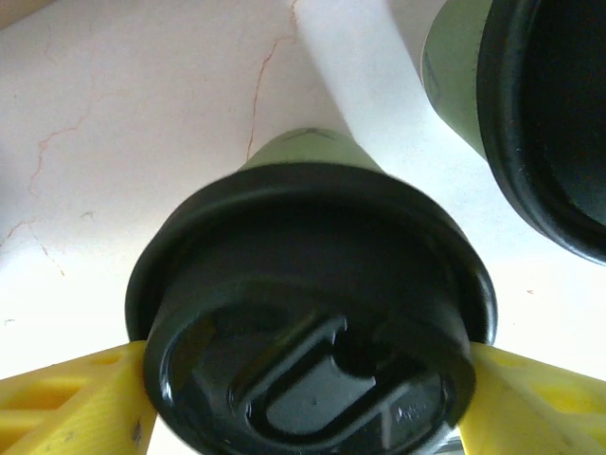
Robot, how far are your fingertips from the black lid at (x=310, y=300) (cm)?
The black lid at (x=310, y=300) is 3.5 cm away.
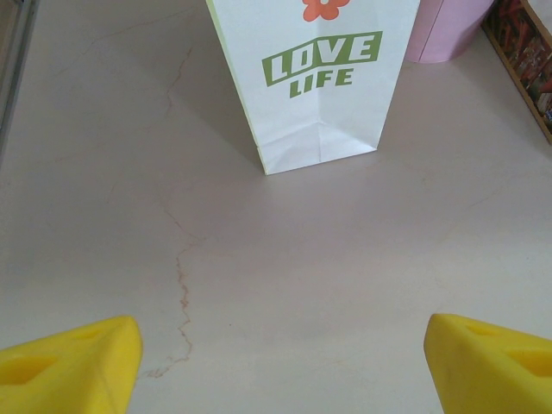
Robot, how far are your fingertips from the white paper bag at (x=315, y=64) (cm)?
The white paper bag at (x=315, y=64) is 17.8 cm away.
